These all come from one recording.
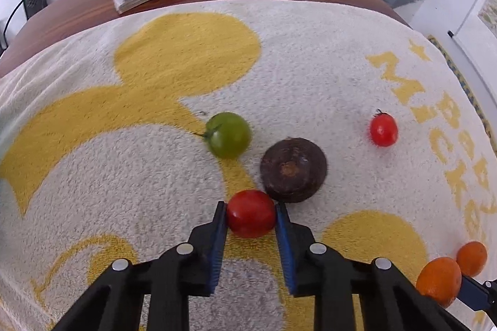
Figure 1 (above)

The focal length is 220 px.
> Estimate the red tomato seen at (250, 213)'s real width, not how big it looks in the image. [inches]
around 1.0 inches
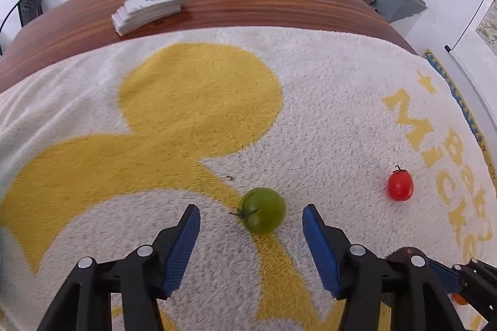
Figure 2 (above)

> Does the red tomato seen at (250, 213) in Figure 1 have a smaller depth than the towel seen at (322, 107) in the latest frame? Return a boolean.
true
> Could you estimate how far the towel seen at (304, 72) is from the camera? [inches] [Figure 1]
around 7.3 inches
